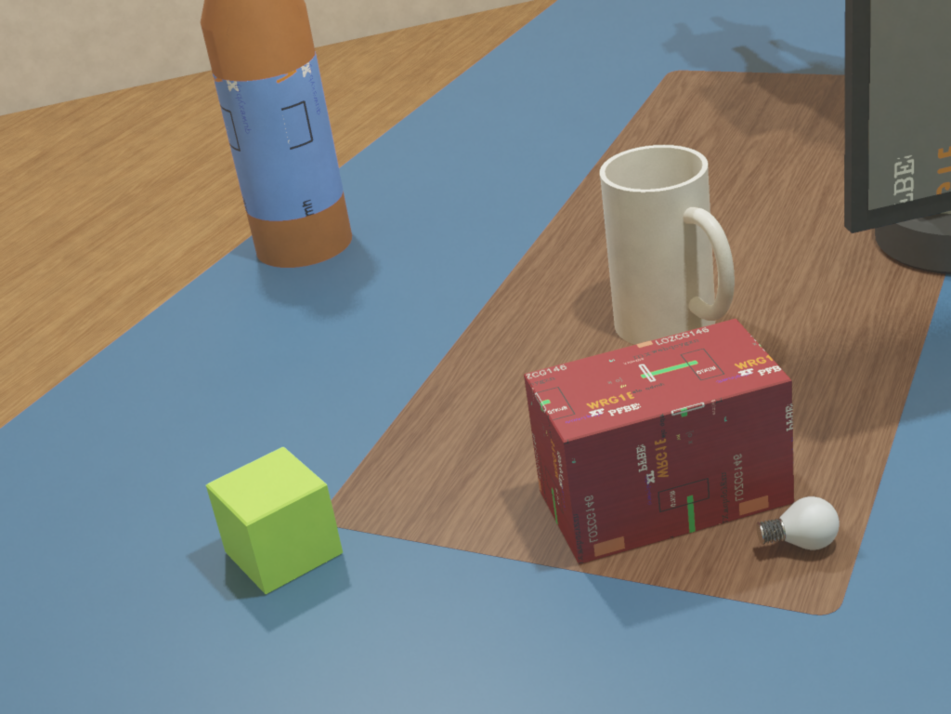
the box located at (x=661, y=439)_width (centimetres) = 14
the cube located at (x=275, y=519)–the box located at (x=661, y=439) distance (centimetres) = 20
